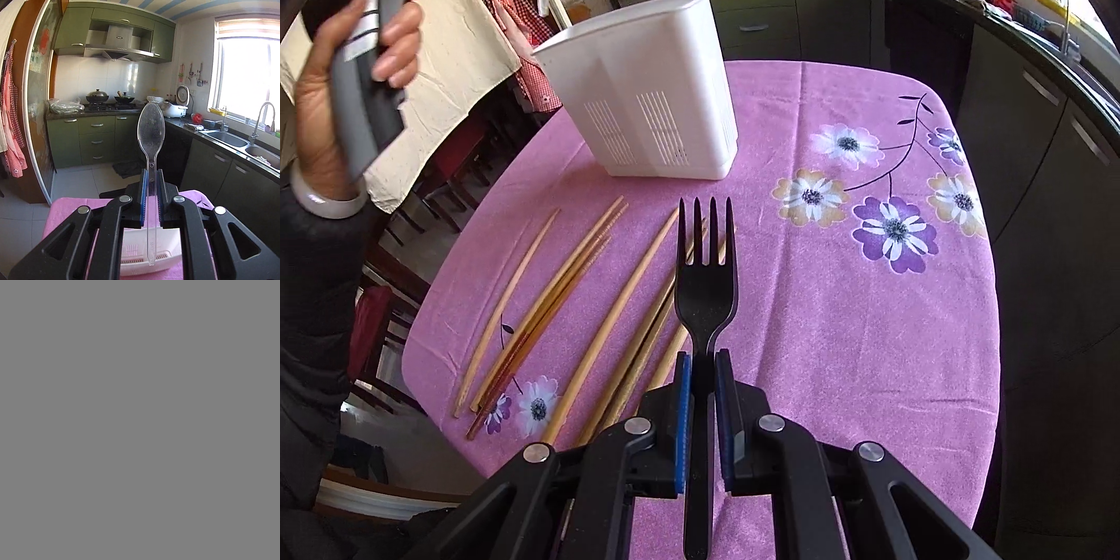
### In this picture, how far from the camera is the point at (203, 132)?
3.5 feet.

### In this picture, how far from the camera is the point at (115, 102)?
6.5 feet.

### In this picture, how far from the camera is the point at (172, 46)?
5.6 feet.

### In this picture, how far from the camera is the point at (209, 46)?
4.1 feet.

### In this picture, how far from the camera is the point at (150, 66)?
6.9 feet.

